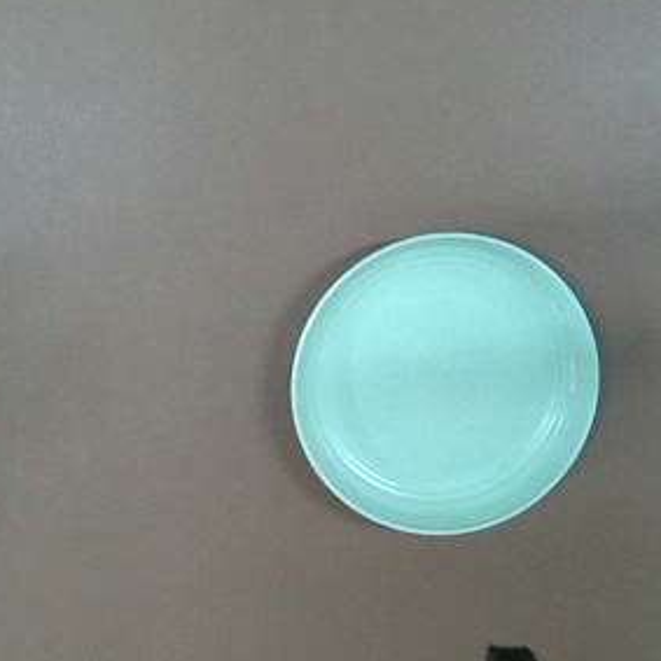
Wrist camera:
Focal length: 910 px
- Suppose the pale mint-green plate at (x=447, y=367) gets flicked horizontally so it crosses the whole picture before leaving. Does it go left or right?
Options: right | left
- left
- Would someone who claims the pale mint-green plate at (x=447, y=367) lies right of the image centre be mistaken?
Options: yes | no
- no
